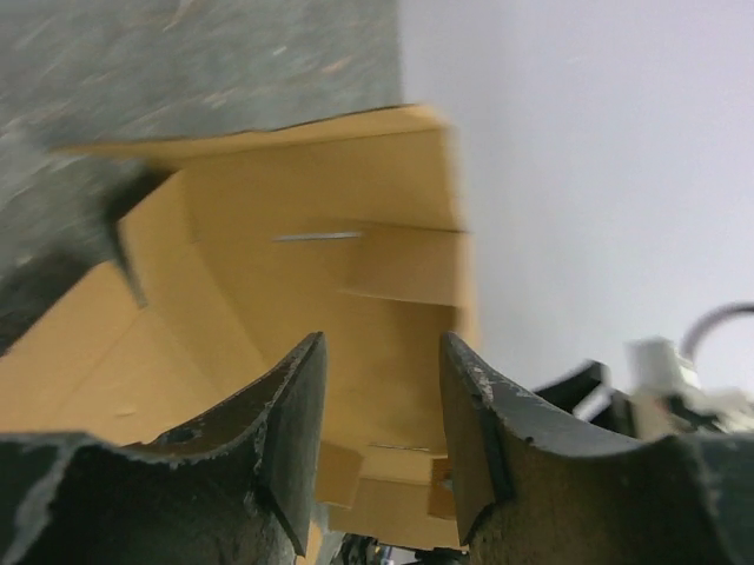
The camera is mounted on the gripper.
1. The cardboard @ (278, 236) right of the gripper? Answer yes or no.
no
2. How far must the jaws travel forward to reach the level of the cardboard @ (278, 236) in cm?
about 11.6 centimeters
